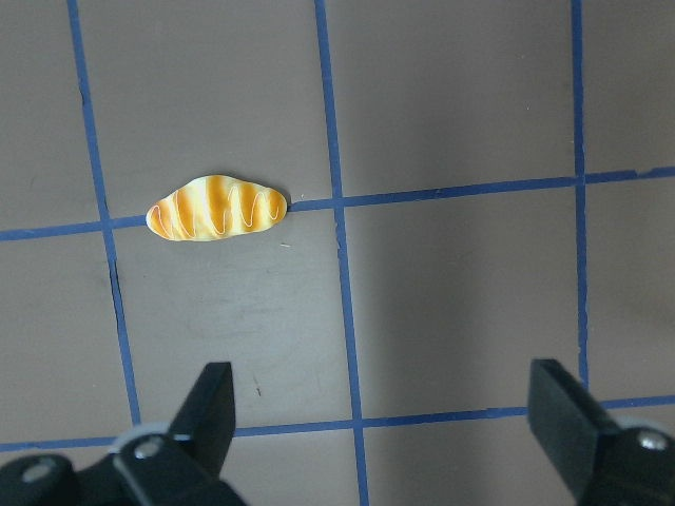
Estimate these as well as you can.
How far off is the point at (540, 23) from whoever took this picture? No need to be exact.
18 inches
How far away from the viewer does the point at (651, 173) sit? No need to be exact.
19 inches
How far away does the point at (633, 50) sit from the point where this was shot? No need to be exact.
18 inches
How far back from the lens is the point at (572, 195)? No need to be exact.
19 inches
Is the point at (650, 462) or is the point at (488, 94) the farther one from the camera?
The point at (488, 94)
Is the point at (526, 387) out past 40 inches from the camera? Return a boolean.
False
